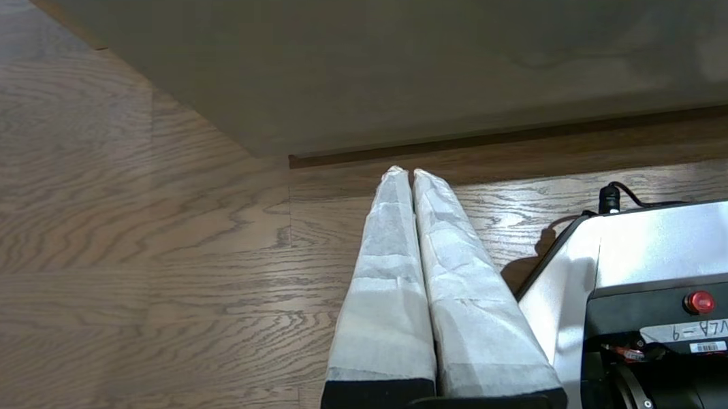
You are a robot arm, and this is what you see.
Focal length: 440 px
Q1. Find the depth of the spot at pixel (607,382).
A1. About 21.7 inches.

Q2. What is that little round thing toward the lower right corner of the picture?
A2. It's a red button set into a dark panel on a piece of equipment.

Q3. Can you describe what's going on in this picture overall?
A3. Two white-wrapped gripper fingers point forward, close together, over a wood-look floor. A large, smooth grey-beige surface fills much of the top, and a silver and black device with a cable sits at the lower right. The gripper doesn't seem to be holding anything.

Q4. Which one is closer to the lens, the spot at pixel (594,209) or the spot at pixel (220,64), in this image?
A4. It looks like the spot at pixel (220,64) is nearer.

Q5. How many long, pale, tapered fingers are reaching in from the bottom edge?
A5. Two fingers.

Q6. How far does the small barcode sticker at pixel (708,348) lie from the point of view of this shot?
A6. Its depth is about 21.2 inches.

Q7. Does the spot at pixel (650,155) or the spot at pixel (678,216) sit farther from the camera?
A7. The spot at pixel (650,155) is farther.

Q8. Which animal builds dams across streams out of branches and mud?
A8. Beavers build dams out of branches and mud.

